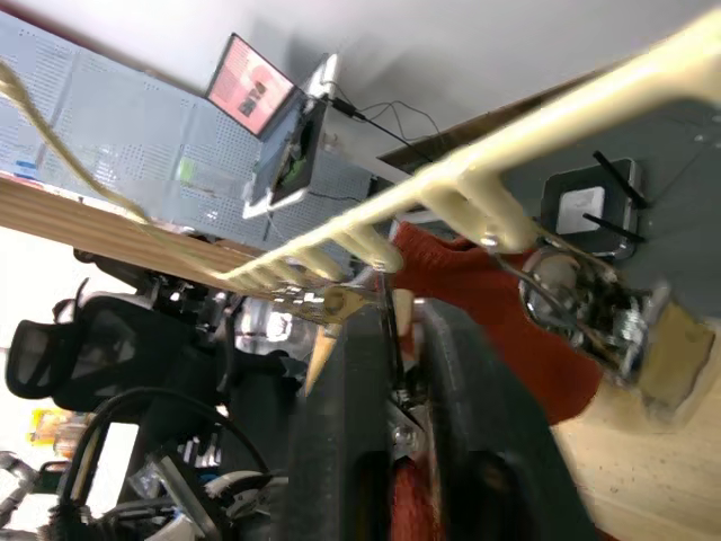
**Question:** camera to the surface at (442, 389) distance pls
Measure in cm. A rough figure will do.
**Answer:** About 7 cm

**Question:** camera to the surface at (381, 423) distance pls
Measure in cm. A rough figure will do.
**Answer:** About 6 cm

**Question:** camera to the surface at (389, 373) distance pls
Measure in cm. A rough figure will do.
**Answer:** About 7 cm

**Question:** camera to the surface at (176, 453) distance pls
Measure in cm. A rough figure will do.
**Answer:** About 19 cm

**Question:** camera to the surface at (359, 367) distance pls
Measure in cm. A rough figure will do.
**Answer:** About 7 cm

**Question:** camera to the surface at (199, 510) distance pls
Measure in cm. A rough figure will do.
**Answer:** About 18 cm

